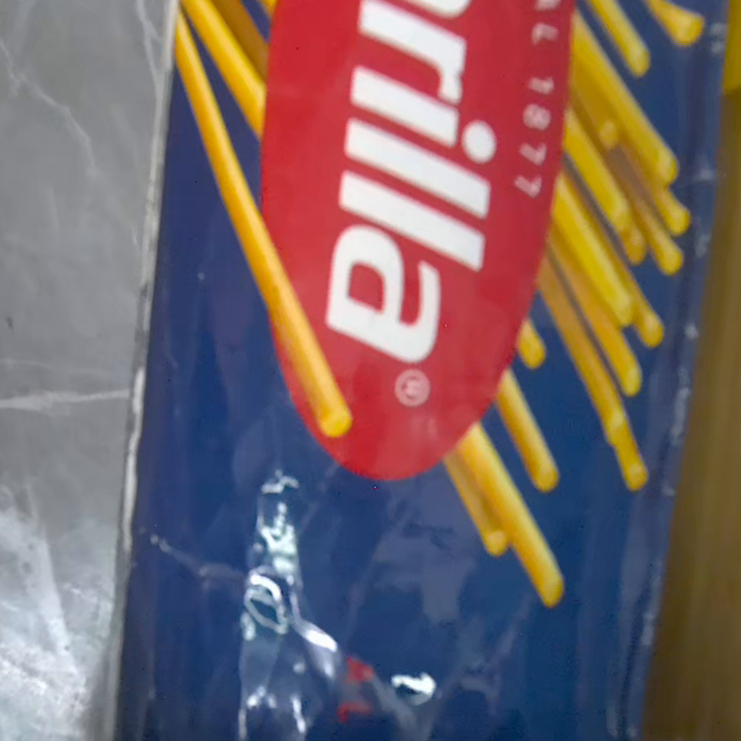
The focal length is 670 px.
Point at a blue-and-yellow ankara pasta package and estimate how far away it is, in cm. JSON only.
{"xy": [449, 24], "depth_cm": 7.3}
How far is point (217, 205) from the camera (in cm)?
7.6
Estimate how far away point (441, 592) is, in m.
0.072
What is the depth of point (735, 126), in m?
0.086
